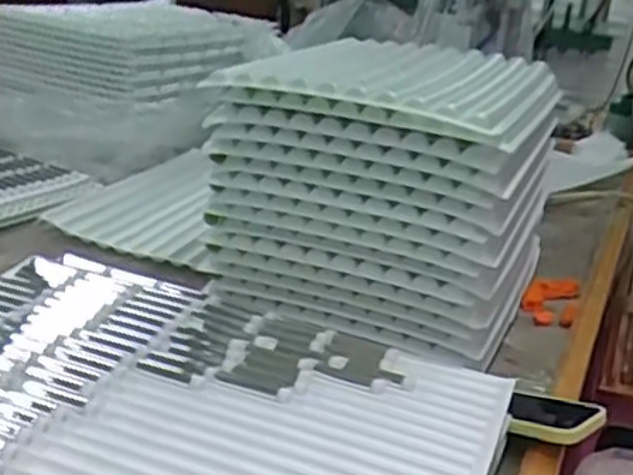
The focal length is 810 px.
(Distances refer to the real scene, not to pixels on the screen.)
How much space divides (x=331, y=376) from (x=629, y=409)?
0.78m

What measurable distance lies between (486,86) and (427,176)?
25.1 cm

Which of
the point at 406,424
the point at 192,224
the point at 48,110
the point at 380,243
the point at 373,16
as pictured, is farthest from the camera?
the point at 373,16

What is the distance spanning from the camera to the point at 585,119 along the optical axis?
1885 millimetres

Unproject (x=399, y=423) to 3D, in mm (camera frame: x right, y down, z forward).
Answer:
(64, 143, 628)

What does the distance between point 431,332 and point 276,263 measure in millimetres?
178

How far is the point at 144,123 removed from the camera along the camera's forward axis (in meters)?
1.34

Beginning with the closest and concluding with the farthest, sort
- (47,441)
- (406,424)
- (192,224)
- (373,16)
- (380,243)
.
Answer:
(47,441), (406,424), (380,243), (192,224), (373,16)

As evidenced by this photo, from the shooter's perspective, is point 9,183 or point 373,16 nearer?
point 9,183

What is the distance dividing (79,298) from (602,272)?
0.73 metres

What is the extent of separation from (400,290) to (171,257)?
344 millimetres

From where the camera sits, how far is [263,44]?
154.7 cm

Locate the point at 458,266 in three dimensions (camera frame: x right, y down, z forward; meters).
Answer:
(0.137, 0.028, 0.788)

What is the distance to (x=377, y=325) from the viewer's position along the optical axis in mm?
847

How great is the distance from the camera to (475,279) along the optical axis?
30.84 inches

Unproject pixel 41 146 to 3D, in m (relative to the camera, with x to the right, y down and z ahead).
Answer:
(-0.464, -0.154, 1.366)

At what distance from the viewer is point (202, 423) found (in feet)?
1.96

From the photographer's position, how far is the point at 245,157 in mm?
834

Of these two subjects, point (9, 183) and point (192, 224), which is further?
point (9, 183)

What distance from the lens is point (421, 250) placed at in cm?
79.8

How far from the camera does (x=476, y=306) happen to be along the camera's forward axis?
31.45 inches

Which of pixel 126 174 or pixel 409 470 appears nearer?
pixel 409 470

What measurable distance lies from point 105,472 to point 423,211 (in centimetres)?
39.3
